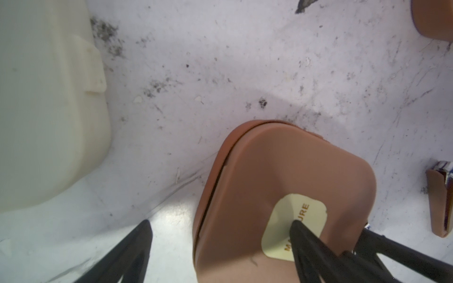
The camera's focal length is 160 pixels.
1. how far left or right do the fingers have to go to be in line with the cream rounded case at pixel (44, 110)
Left 2.7 in.
2. how far left or right do the fingers have to go to be in line with the closed brown rounded-square case at pixel (282, 171)
Right 1.3 in.
3. What's the z-distance of the cream rounded case at pixel (44, 110) from the camera?
Approximately 2.4 in.
4. How far to go forward till I'm level with the closed brown rounded-square case at pixel (282, 171)?
Approximately 0.4 in.
